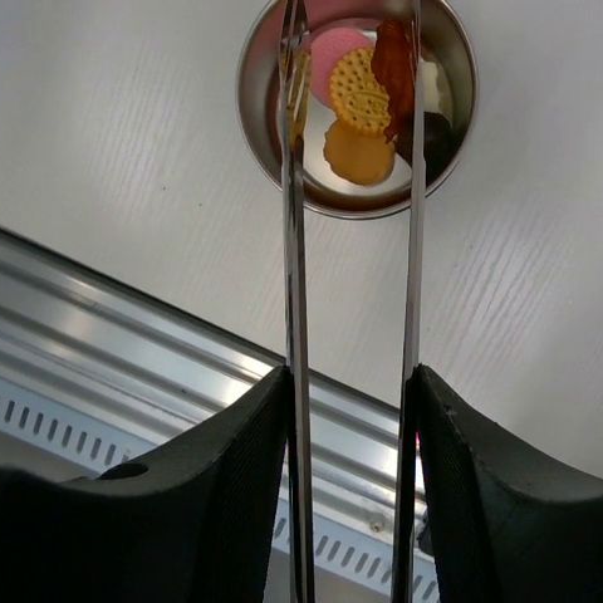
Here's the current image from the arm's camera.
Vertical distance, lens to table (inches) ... 12.4
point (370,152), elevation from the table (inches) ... 0.9
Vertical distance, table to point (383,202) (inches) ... 0.6
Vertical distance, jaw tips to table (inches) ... 6.8
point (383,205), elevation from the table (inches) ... 0.8
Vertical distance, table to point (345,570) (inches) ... 0.0
